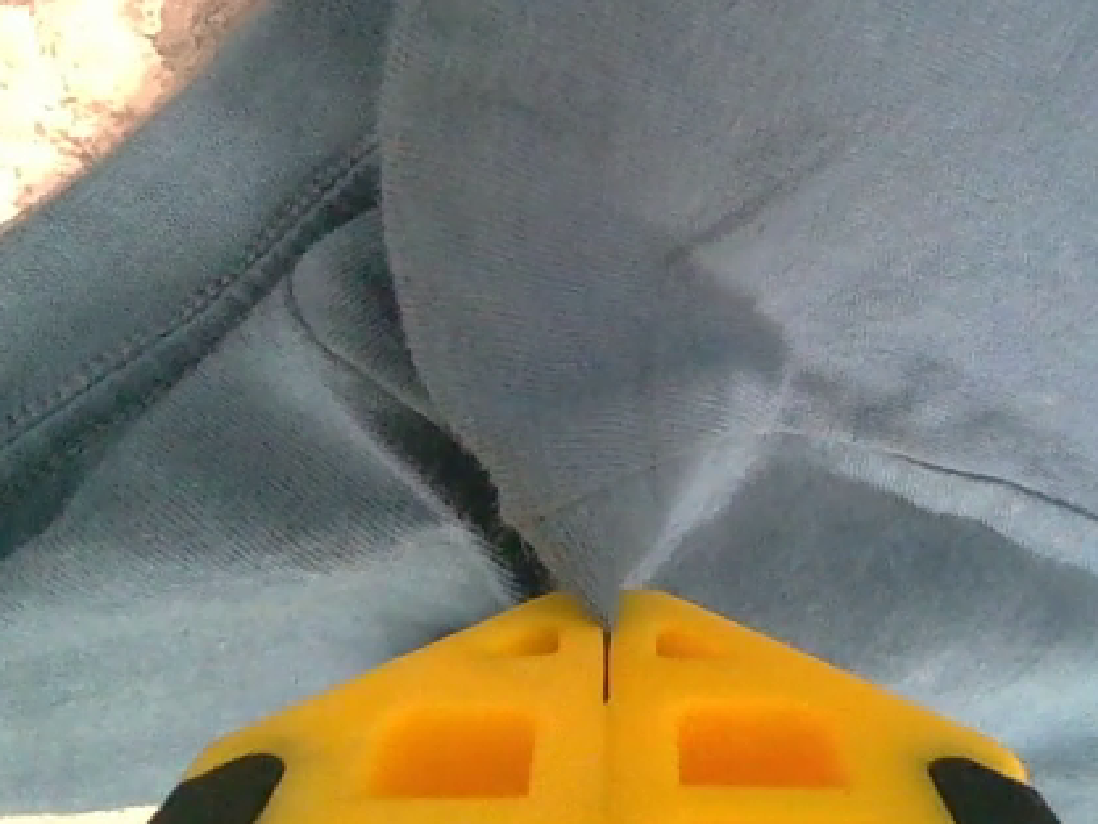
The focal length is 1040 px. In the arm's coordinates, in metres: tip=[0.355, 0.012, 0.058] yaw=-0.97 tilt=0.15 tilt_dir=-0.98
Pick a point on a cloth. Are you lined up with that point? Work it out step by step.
Cloth: pixel (604, 290)
Going straight down, the gripper lands at: (559, 431)
Error right in the image ≈ 0.005 m
Error up in the image ≈ 0.021 m
Image right, in the arm's axes = (cos(yaw), sin(yaw)) = (cos(-0.97), sin(-0.97)) = (0.565, -0.825)
Image up, in the arm's axes = (-sin(yaw), cos(yaw)) = (0.825, 0.565)
Move = error right × image right + error up × image up = 0.005 × (0.565, -0.825) + 0.021 × (0.825, 0.565) = (0.020, 0.008) m
New position = tip + move = (0.355, 0.012) + (0.020, 0.008) = (0.375, 0.020) m
Length of the move = √(0.020² + 0.008²) = 0.022 m
Lined up (within 0.02 m)? 0.022 ≥ 0.02, so no
